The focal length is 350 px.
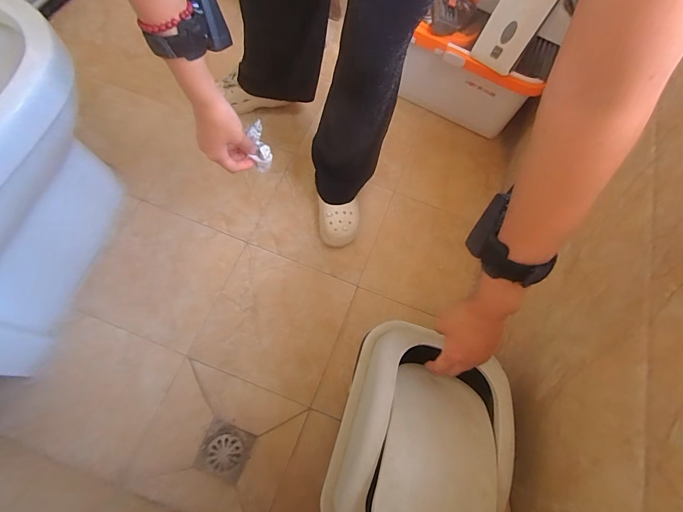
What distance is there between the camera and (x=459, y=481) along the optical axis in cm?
38.8

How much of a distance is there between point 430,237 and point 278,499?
0.697 meters

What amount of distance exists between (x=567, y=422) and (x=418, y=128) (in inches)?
34.73

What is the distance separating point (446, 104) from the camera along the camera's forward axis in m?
1.067

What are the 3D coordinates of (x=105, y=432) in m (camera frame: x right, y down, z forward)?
(-0.469, 0.351, 0.702)

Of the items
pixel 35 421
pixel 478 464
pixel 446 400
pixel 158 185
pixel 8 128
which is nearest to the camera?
pixel 478 464

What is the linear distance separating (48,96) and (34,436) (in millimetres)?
628

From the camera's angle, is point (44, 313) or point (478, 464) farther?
point (44, 313)

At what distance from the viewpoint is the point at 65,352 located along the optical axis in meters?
0.763

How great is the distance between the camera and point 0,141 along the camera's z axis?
0.537m

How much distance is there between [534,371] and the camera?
0.523 m

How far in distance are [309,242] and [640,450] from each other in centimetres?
71.9

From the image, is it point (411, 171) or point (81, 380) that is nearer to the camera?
point (81, 380)

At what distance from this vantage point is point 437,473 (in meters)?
0.390

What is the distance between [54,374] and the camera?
2.428 ft

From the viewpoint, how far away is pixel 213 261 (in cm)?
88.1

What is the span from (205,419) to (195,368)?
108 mm

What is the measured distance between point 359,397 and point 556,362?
0.909 ft

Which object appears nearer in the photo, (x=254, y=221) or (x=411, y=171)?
(x=254, y=221)

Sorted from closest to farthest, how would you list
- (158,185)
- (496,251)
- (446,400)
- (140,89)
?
(496,251) → (446,400) → (158,185) → (140,89)

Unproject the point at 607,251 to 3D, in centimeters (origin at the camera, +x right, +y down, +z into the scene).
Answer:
(35.3, -0.6, 46.7)

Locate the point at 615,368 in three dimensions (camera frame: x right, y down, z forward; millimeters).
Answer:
(303, 124, 389)

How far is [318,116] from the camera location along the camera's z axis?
107.0cm
